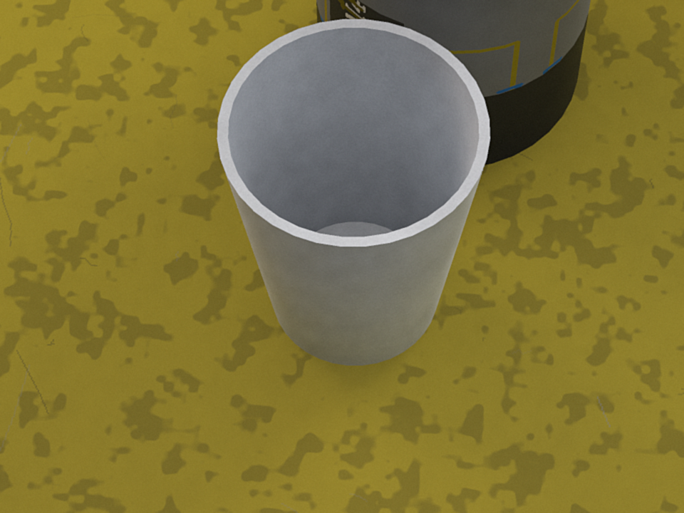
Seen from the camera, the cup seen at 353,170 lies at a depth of 601 mm.
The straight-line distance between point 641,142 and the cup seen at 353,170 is 103 mm.
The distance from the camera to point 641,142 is 641 mm.
